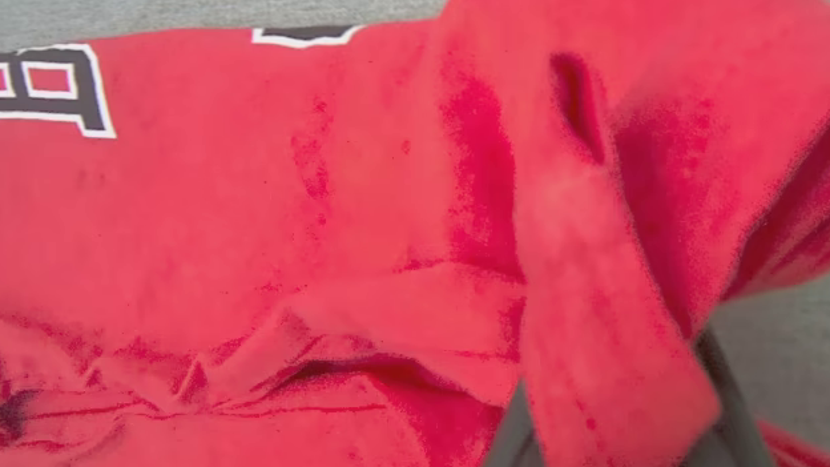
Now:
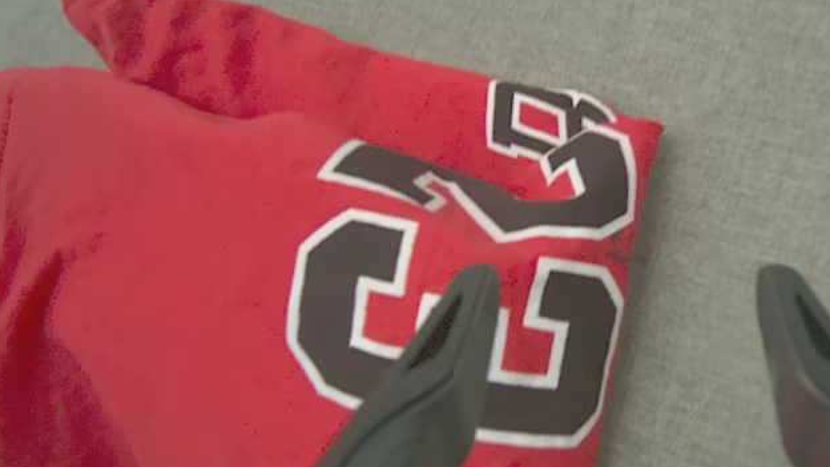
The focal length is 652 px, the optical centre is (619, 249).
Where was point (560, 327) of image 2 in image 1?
moved
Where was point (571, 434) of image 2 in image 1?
moved
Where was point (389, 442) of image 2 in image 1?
on the gripper
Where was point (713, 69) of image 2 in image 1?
out of view
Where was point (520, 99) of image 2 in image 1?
out of view
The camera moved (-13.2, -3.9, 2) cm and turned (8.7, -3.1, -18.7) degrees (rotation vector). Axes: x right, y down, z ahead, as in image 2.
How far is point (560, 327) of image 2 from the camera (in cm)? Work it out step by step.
Same point in image 1: it moved, so can't triangulate
Estimated depth: about 14.9 cm
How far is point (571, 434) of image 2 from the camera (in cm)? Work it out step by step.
Same point in image 1: it moved, so can't triangulate
Estimated depth: about 15.4 cm
